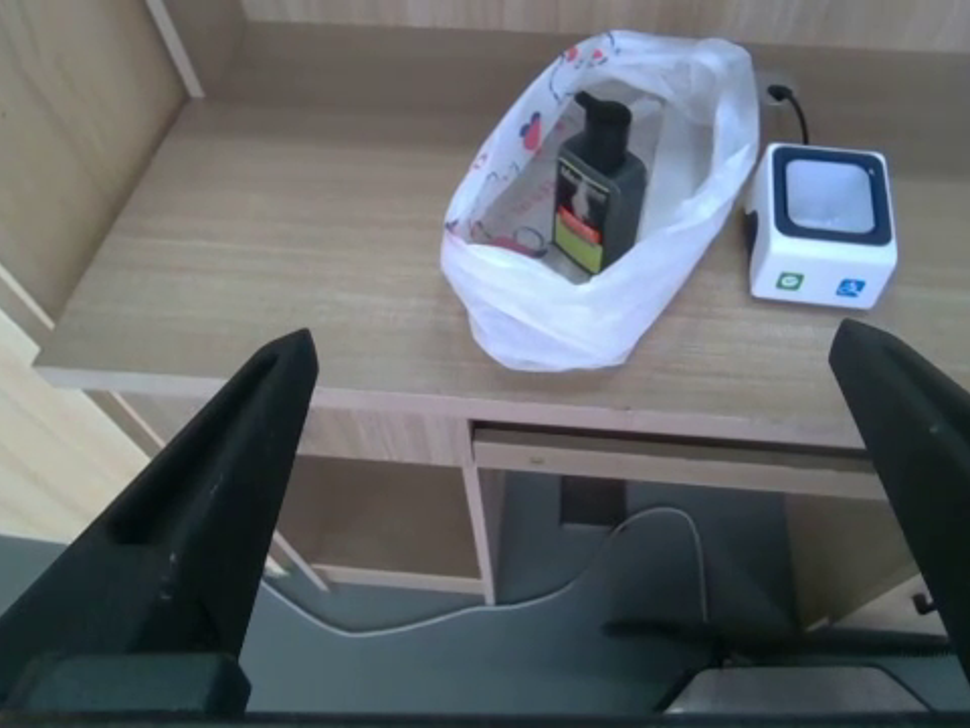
If the camera can't move and both are equally far away, which of the bag seen at column 552, row 324 or the bottle seen at column 601, row 180 would need a more telephoto setting to fill the picture?
Options: the bag | the bottle
the bottle
For a close-range photo scan at the same distance, which of the bag seen at column 552, row 324 or the bottle seen at column 601, row 180 would take fewer shots to cover completely?
Options: the bag | the bottle
the bottle
